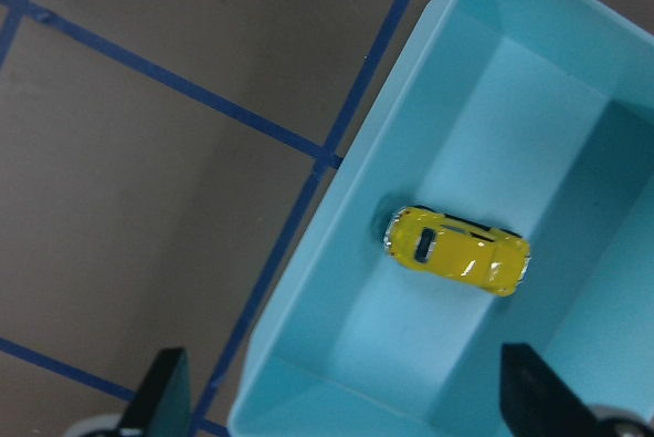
In the gripper's forward direction, the gap from the tips to the car at <453, 248> measures 20.6 centimetres.
The lateral move that lines the hand up with the car at <453, 248> is 9.5 centimetres to the right.
